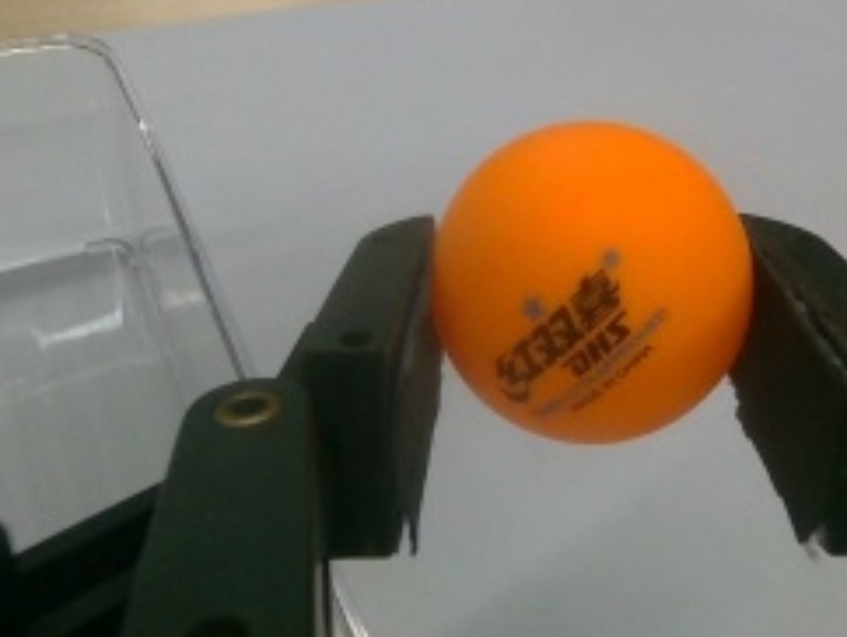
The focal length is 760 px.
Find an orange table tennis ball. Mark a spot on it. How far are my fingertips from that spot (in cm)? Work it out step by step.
Where the fingertips would meet: pixel (576, 281), depth ≈ 11.4 cm
Orange table tennis ball: pixel (589, 246), depth ≈ 6.9 cm
Forward = object depth - fingertip depth = 6.9 - 11.4 = -4.5 cm
Right of the fingertips ≈ -0.2 cm
Down from the fingertips ≈ -0.6 cm
Straight-line distance = √(forward² + right² + down²) = √((-4.5)² + (-0.2)² + (-0.6)²) = 4.5 cm
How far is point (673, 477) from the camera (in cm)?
23.2
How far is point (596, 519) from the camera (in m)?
0.217
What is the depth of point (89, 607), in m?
0.061
